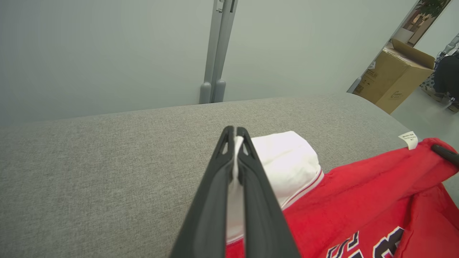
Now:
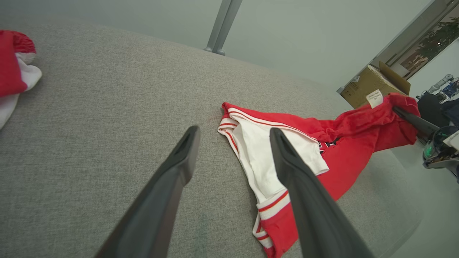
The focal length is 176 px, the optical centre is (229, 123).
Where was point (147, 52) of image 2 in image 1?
[131, 161]
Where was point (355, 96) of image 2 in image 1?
[375, 84]
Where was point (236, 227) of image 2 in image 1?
out of view
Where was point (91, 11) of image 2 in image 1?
[64, 85]
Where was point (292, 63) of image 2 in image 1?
[300, 70]
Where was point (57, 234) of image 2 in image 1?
out of view
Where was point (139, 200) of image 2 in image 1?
on the gripper
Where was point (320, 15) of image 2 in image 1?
[323, 12]
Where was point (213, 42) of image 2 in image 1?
[209, 74]
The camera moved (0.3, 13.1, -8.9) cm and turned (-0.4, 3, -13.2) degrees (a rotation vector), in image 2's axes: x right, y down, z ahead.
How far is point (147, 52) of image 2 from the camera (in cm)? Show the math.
In image 1: (131, 161)
Lens distortion: small
With the camera's turn undone = (131, 161) rotated by (0.4, -3, 13.2) degrees = (112, 136)
Disparity in y = 136 - 52 = 84 px
Pixels from centre = 136 - 123 = 13 px
Depth = (focal length * move down - pixels from centre * move ahead) / disparity = (176 * 13.1 - 13 * (-8.9)) / 84 = (2305.6 - (-115.7)) / 84 = 2421.3 / 84 = 28.8 cm
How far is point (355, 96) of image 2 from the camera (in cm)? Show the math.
In image 1: (375, 84)
Lens distortion: too large to triangulate
Estimated depth ≈ 107.2 cm
